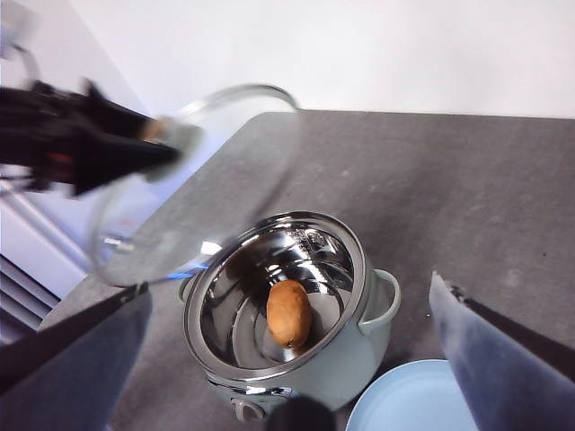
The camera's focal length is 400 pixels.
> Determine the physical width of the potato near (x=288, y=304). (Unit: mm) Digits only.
54
